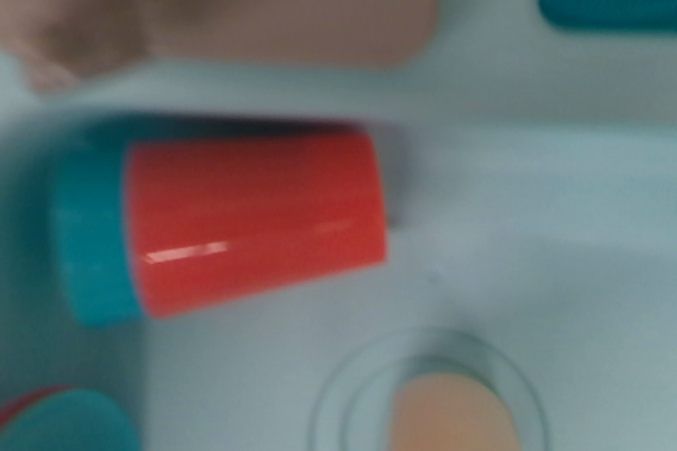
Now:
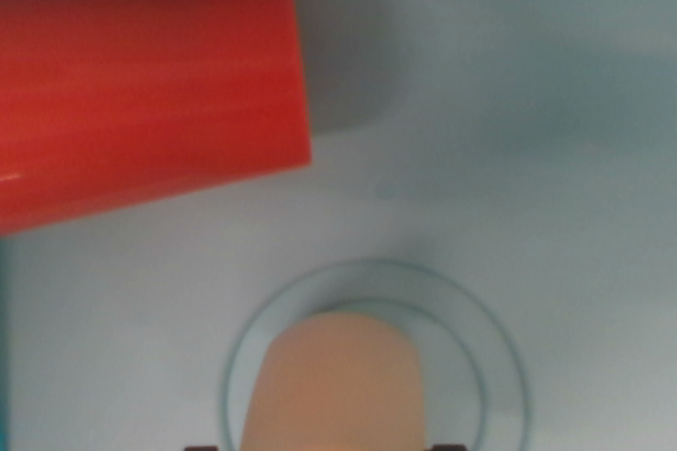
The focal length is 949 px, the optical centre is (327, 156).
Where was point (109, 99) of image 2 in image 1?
[245, 220]
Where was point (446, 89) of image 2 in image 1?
[479, 198]
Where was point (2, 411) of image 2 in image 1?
[139, 447]
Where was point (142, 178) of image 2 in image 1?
[265, 275]
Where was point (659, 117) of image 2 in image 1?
[640, 218]
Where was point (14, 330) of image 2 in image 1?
[149, 383]
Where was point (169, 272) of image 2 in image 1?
[267, 338]
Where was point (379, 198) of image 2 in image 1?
[429, 280]
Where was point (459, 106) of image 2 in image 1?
[489, 210]
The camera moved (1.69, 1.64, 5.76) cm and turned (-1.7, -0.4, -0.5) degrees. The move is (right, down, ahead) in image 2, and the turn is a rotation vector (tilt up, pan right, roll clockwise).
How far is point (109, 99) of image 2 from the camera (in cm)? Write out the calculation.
In image 1: (245, 220)
Lens distortion: small
Corrected for the turn = (245, 220) rotated by (1.7, 0.4, 0.5) degrees = (251, 191)
Shift in x = 251 - 109 = 142 px
Pixels from centre = 251 - 327 = -76 px
Depth = (focal length * move right - pixels from centre * move ahead) / shift = (949 * 1.69 - (-76) * 5.76) / 142 = (1603.81 - (-437.76)) / 142 = 2041.57 / 142 = 14.4 cm
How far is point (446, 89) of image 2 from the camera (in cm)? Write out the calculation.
In image 1: (479, 198)
Lens distortion: small
Corrected for the turn = (479, 198) rotated by (1.7, 0.4, 0.5) degrees = (485, 171)
Shift in y = 171 - 89 = 82 px
Pixels from centre = 171 - 156 = 15 px
Depth = (focal length * move down - pixels from centre * move ahead) / shift = (949 * 1.64 - 15 * 5.76) / 82 = (1556.36 - 86.4) / 82 = 1469.96 / 82 = 17.9 cm
